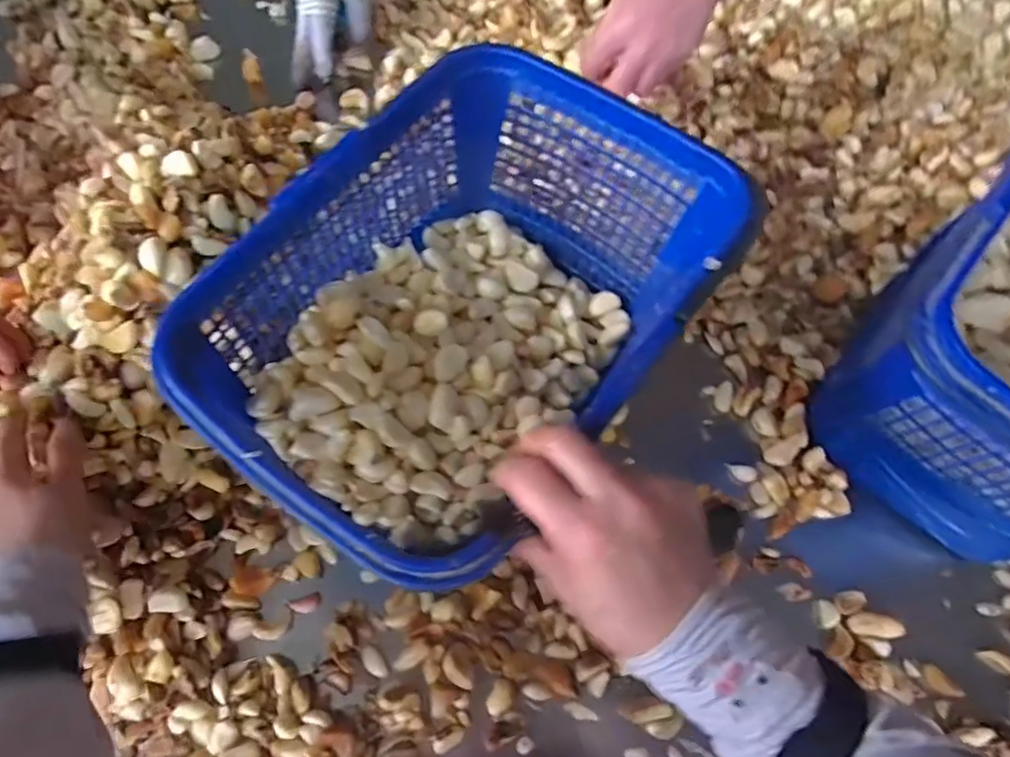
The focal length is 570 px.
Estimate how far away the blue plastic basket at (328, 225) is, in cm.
39.3
